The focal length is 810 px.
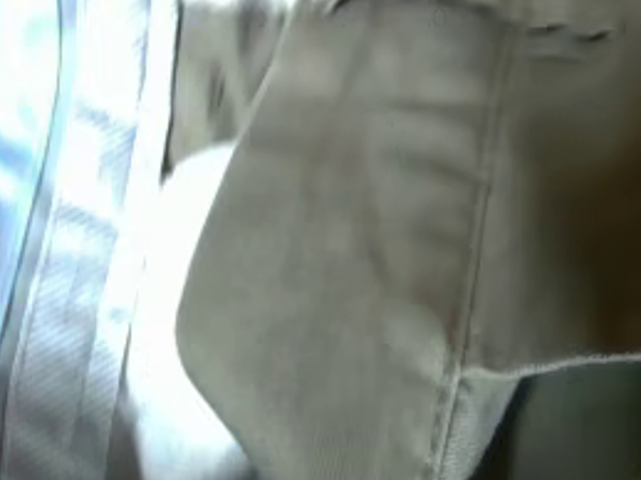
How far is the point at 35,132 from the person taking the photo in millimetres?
192

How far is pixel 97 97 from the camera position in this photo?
18.9cm

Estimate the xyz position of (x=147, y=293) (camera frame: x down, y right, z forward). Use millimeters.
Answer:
(13, -40, 192)

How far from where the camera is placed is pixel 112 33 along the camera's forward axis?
18.5 cm

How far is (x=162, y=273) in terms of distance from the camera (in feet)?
0.625

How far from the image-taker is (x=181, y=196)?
0.190 meters

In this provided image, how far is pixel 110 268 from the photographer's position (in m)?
0.194

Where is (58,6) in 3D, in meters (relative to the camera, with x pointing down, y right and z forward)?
(-0.050, -0.056, 0.185)

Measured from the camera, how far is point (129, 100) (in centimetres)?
18.9

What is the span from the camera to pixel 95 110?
0.189 meters

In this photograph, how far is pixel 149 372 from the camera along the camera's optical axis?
19.4cm

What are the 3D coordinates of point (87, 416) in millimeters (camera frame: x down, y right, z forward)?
(44, -56, 199)
